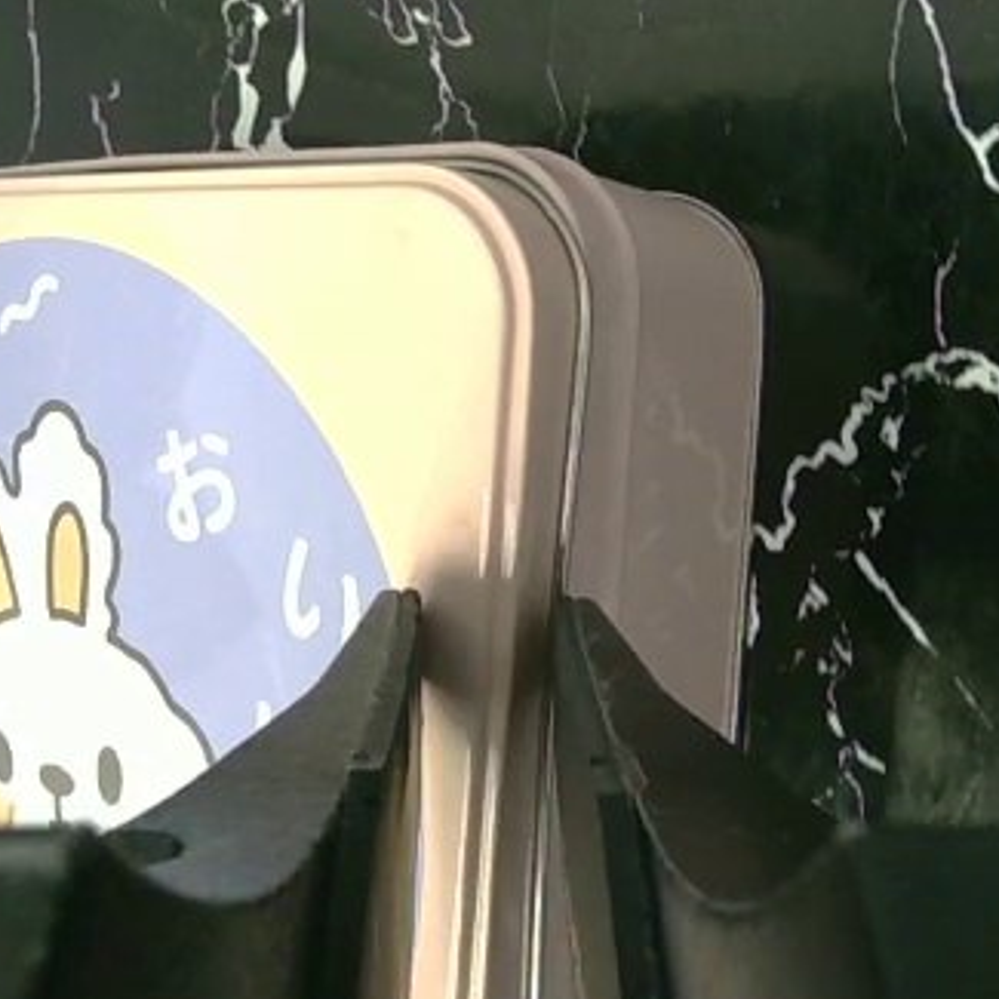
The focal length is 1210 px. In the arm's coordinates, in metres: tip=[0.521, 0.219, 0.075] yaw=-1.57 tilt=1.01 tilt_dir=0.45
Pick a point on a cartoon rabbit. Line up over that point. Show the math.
Cartoon rabbit: pixel (50, 723)
Spot straight below the gripper: (489, 624)
Gap right in the picture ≈ -0.094 m
Gap up in the picture ≈ -0.024 m
Picture right, in the arm's axes = (cos(yaw), sin(yaw)) = (cos(-1.57), sin(-1.57)) = (0.001, -1.000)
Picture up, in the arm's axes = (-sin(yaw), cos(yaw)) = (1.000, 0.001)
Move = gap right * picture right + gap up * picture up = -0.094 * (0.001, -1.000) + (-0.024) * (1.000, 0.001) = (-0.024, 0.094) m
Goal = tip + move = (0.521, 0.219) + (-0.024, 0.094) = (0.497, 0.313) m
Distance to move = sqrt((-0.024)^2 + 0.094^2) = 0.097 m
Lined up already (within 0.02 m)? 0.097 >= 0.02, so no
